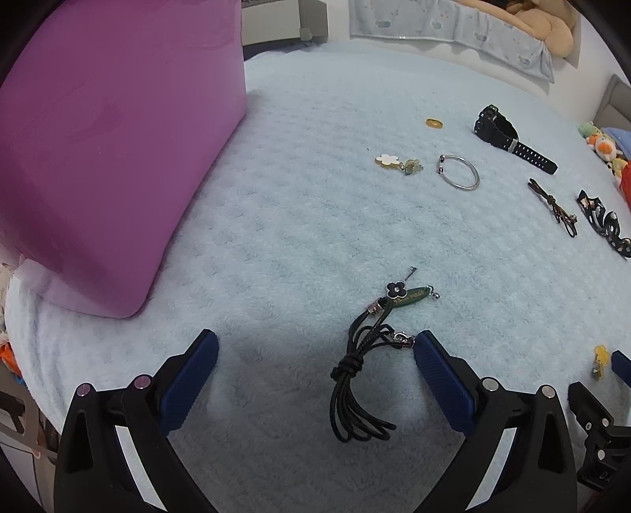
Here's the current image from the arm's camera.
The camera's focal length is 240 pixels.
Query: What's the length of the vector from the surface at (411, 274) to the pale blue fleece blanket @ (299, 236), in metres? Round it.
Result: Close to 0.07 m.
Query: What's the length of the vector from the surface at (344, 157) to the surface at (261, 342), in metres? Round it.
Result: Close to 0.16 m.
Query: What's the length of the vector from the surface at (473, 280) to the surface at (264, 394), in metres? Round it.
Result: Close to 0.12 m.
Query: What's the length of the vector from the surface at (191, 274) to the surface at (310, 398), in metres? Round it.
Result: Close to 0.09 m.
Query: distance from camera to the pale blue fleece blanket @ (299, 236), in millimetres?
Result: The camera is 139 mm from the pale blue fleece blanket @ (299, 236).
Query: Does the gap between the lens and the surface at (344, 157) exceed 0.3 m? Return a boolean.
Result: false
